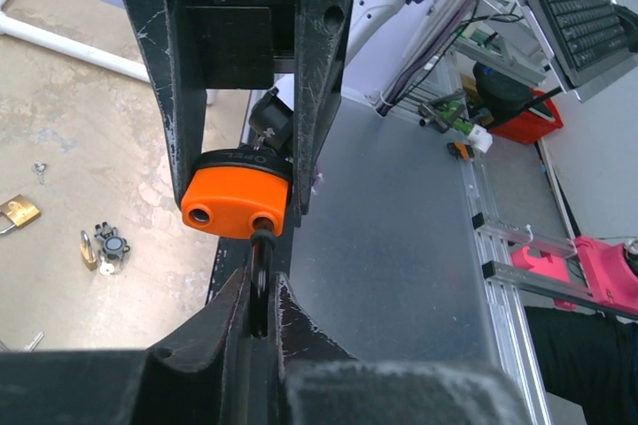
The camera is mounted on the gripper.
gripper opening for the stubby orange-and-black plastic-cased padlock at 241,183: 4 cm
